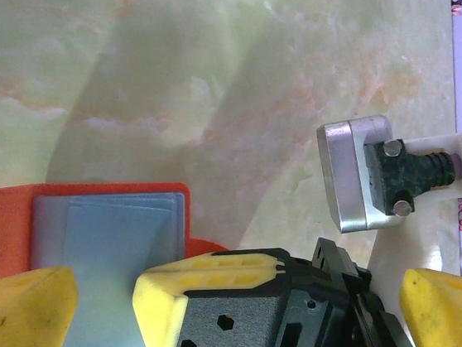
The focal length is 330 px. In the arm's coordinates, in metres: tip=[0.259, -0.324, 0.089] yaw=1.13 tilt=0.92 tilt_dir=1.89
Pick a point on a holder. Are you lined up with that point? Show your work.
Holder: at (100, 212)
Where the gripper would land if it went straight down: (126, 234)
Offset right in the picture ≈ -0.013 m
Offset up in the picture ≈ 0.011 m
Picture right, in the arm's axes = (cos(yaw), sin(yaw)) = (cos(1.13), sin(1.13)) = (0.427, 0.904)
Picture up, in the arm's axes = (-sin(yaw), cos(yaw)) = (-0.904, 0.427)
Move = offset right × picture right + offset up × picture up = -0.013 × (0.427, 0.904) + 0.011 × (-0.904, 0.427) = (-0.015, -0.007) m
Goal = tip + move = (0.259, -0.324) + (-0.015, -0.007) = (0.244, -0.331) m
Distance to move = √((-0.015)² + (-0.007)²) = 0.017 m
Lined up (within 0.02 m)? 0.017 < 0.02, so yes
